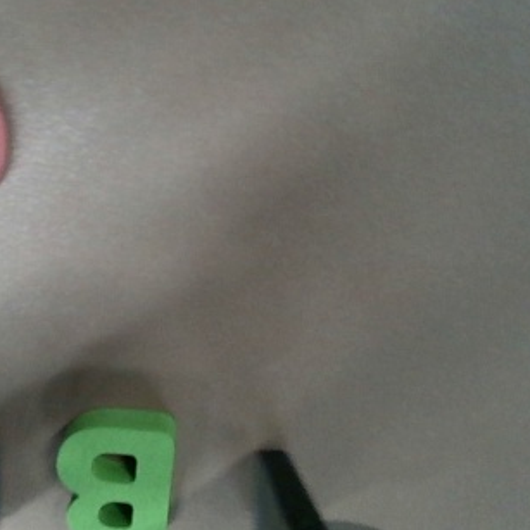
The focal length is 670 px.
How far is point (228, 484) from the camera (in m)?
0.151
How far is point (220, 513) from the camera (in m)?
0.153
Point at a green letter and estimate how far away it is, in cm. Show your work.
Pixel: (114, 461)
Edges: (59, 475), (169, 484)
Apparent size = sqrt((169 - 59)^2 + (484 - 475)^2) = 110 px
Physical size: about 2.4 cm
Depth = focal length * physical size / apparent size = 670 * 2.4 / 110 = 14.6 cm
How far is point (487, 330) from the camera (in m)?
0.141
